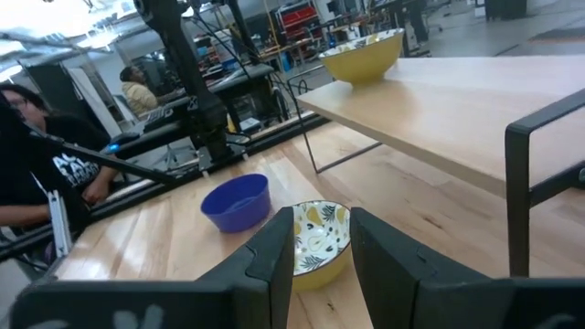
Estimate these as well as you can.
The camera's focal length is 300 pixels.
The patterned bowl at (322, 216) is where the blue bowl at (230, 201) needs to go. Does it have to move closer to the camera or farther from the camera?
Closer.
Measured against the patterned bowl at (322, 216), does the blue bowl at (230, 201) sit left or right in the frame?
Left.
